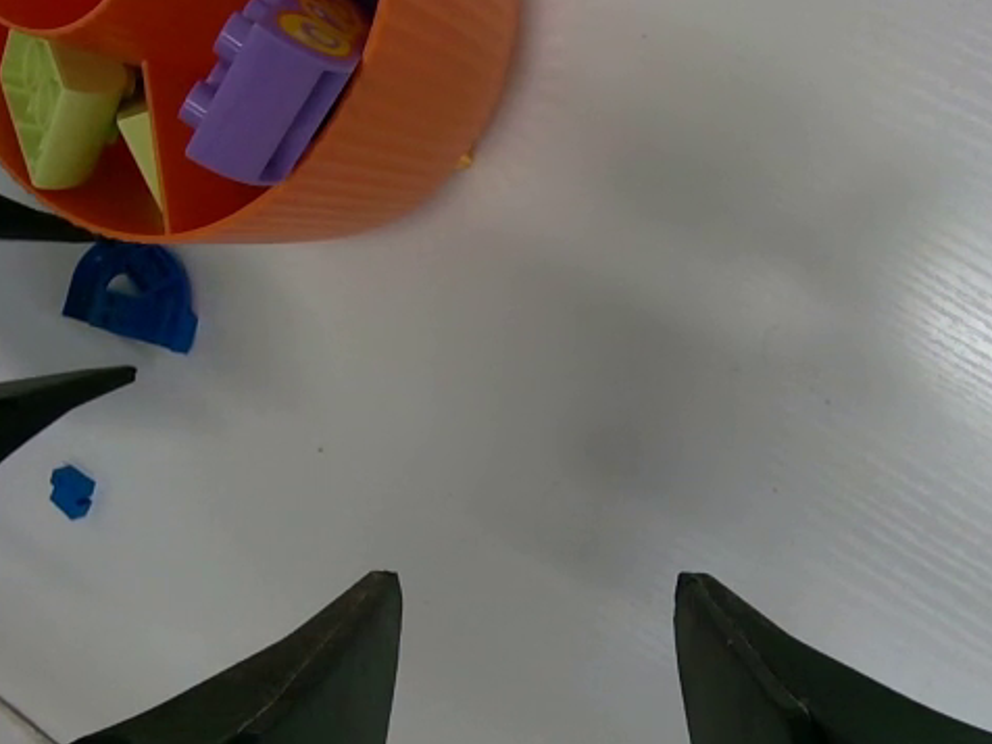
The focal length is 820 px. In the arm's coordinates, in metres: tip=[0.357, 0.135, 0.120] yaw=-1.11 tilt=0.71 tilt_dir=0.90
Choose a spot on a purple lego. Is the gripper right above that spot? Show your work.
Purple lego: at (288, 53)
Going straight down, the gripper lands at: (681, 450)
Offset right in the image ≈ -0.055 m
Offset up in the image ≈ 0.098 m
Image right, in the arm's axes = (cos(yaw), sin(yaw)) = (cos(-1.11), sin(-1.11)) = (0.445, -0.896)
Image up, in the arm's axes = (-sin(yaw), cos(yaw)) = (0.896, 0.445)
Move = offset right × image right + offset up × image up = -0.055 × (0.445, -0.896) + 0.098 × (0.896, 0.445) = (0.063, 0.093) m
Target = tip + move = (0.357, 0.135) + (0.063, 0.093) = (0.420, 0.228) m
Distance to move = √(0.063² + 0.093²) = 0.112 m
Lined up (within 0.02 m)? 0.112 ≥ 0.02, so no
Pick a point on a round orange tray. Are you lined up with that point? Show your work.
Round orange tray: at (422, 96)
Going straight down, the gripper lands at: (681, 450)
Offset right in the image ≈ -0.054 m
Offset up in the image ≈ 0.100 m
Image right, in the arm's axes = (cos(yaw), sin(yaw)) = (cos(-1.11), sin(-1.11)) = (0.445, -0.896)
Image up, in the arm's axes = (-sin(yaw), cos(yaw)) = (0.896, 0.445)
Move = offset right × image right + offset up × image up = -0.054 × (0.445, -0.896) + 0.100 × (0.896, 0.445) = (0.066, 0.093) m
Target = tip + move = (0.357, 0.135) + (0.066, 0.093) = (0.423, 0.228) m
Distance to move = √(0.066² + 0.093²) = 0.114 m
Lined up (within 0.02 m)? 0.114 ≥ 0.02, so no
